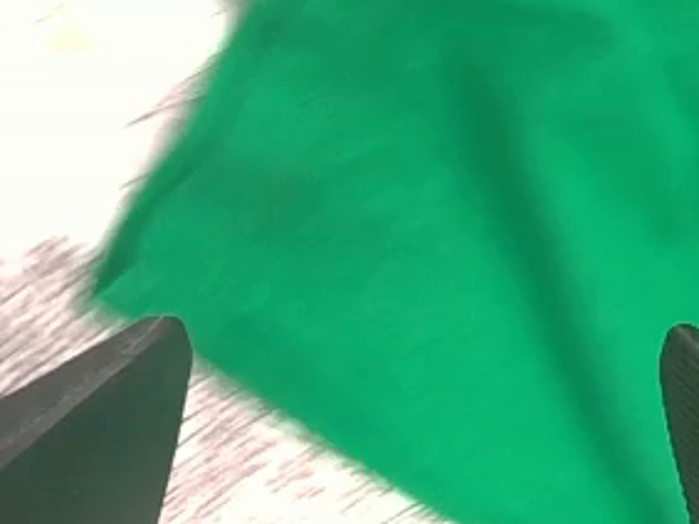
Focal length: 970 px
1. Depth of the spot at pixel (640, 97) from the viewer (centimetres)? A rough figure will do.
Somewhere near 22 cm.
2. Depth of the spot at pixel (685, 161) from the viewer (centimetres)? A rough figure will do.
Somewhere near 23 cm.
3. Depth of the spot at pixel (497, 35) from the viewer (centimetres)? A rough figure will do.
Somewhere near 21 cm.
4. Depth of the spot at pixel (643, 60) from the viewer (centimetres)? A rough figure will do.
Somewhere near 22 cm.
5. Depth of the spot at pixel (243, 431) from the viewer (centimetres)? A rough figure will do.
Somewhere near 23 cm.
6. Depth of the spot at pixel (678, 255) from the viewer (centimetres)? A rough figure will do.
Somewhere near 24 cm.
